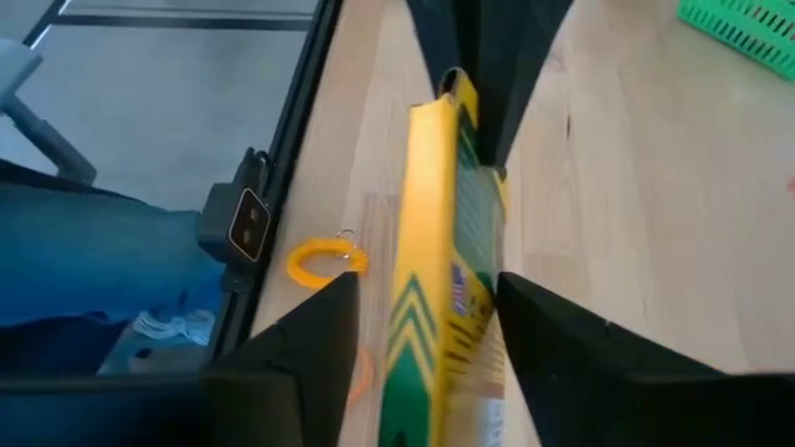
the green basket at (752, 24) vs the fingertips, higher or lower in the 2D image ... higher
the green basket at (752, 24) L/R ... right
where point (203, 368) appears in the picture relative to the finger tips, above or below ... below
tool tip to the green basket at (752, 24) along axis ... 30 cm
